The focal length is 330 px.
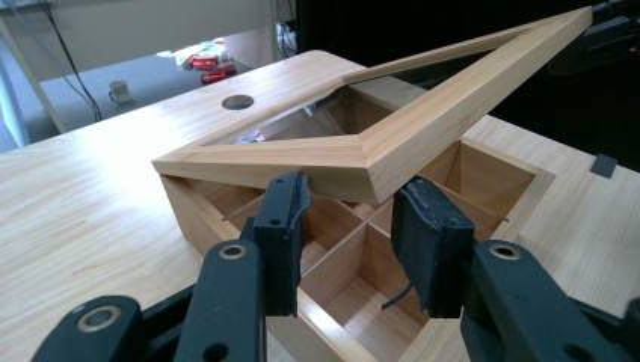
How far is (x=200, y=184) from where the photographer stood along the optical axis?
0.28 m

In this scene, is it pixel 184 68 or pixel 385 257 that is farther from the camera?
pixel 184 68

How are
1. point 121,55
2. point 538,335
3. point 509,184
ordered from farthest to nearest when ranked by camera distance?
point 121,55 → point 509,184 → point 538,335

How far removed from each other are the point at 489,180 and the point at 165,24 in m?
1.69

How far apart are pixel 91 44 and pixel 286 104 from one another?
1.45 m

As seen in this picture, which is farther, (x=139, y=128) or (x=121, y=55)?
(x=121, y=55)

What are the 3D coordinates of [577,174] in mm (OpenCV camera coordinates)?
(303, -8, 382)

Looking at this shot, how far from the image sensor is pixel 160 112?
0.48 metres

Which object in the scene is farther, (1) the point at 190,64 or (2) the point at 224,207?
(1) the point at 190,64

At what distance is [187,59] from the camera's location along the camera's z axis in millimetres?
2271

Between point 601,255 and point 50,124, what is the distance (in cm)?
208.9

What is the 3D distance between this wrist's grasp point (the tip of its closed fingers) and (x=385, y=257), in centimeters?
13.0

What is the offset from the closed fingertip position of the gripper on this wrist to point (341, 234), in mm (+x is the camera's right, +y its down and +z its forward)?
(8, 34, 143)

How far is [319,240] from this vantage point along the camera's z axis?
11.38 inches

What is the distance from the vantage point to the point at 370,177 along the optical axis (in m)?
0.09

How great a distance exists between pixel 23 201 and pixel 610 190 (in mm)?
632

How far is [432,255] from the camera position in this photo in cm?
7.3

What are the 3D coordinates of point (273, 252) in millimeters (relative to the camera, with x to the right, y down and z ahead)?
(-10, 16, 73)

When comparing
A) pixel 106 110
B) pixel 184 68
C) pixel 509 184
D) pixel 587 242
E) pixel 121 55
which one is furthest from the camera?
pixel 184 68

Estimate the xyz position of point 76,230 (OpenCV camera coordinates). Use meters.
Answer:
(-0.233, 0.047, 0.311)

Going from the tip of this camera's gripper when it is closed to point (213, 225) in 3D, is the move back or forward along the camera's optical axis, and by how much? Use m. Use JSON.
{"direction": "forward", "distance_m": 0.109}

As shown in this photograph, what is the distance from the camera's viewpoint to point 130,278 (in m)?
0.27

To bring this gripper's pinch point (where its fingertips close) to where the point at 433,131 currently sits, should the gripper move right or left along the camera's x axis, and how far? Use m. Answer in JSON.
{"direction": "right", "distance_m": 0.026}

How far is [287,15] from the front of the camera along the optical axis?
6.546 ft

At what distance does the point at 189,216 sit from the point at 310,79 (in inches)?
15.04

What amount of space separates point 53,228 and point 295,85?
381mm

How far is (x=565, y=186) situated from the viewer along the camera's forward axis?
0.36 m
